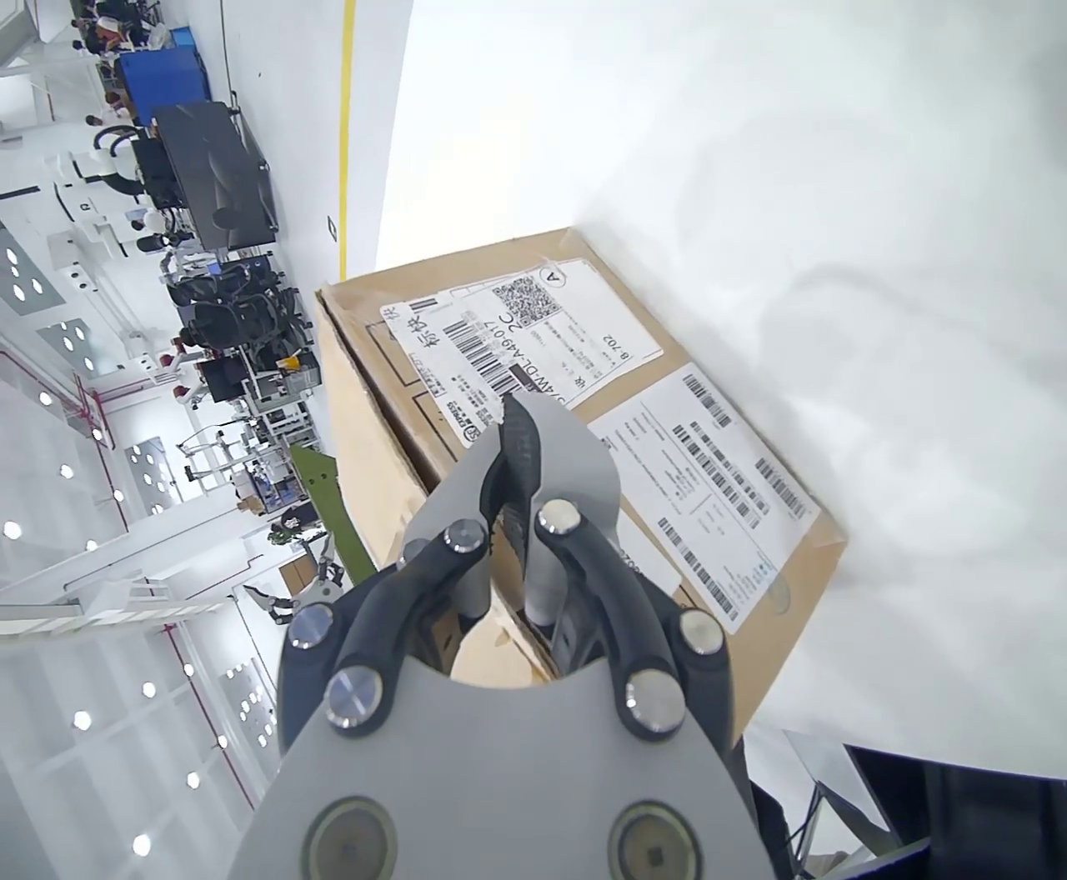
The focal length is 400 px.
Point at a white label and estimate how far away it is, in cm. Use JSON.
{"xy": [723, 508], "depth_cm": 17.3}
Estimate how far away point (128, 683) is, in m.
4.74
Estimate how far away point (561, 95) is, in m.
0.21
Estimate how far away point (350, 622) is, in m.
0.07
